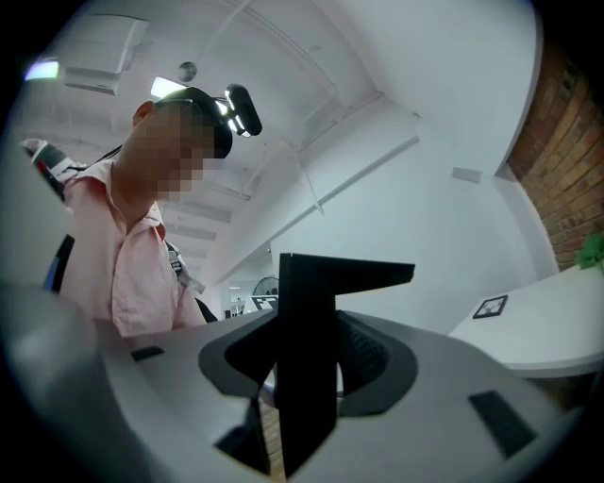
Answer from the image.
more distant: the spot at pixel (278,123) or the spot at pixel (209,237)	The spot at pixel (209,237).
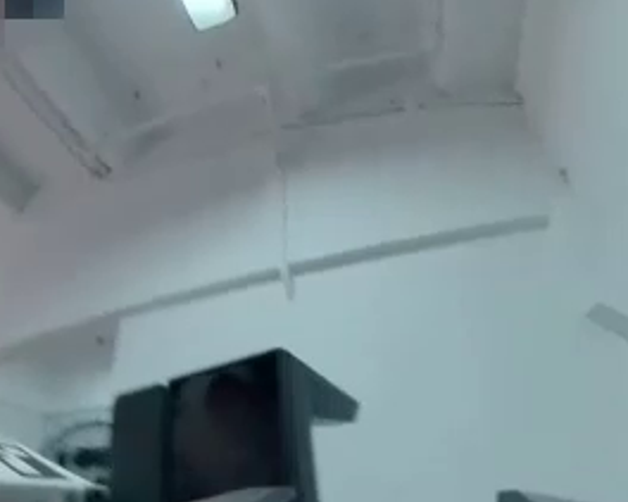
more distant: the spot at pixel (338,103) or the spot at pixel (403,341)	The spot at pixel (338,103).
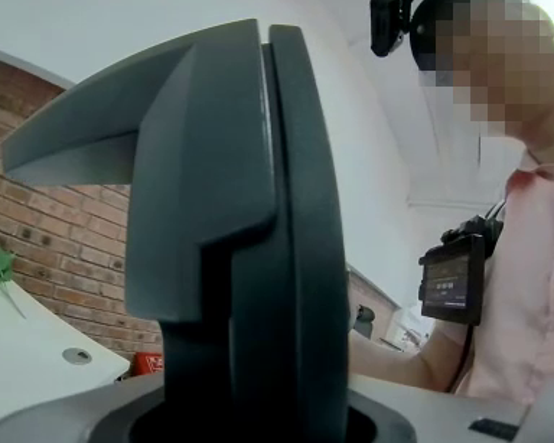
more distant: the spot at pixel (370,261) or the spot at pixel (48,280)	The spot at pixel (370,261).
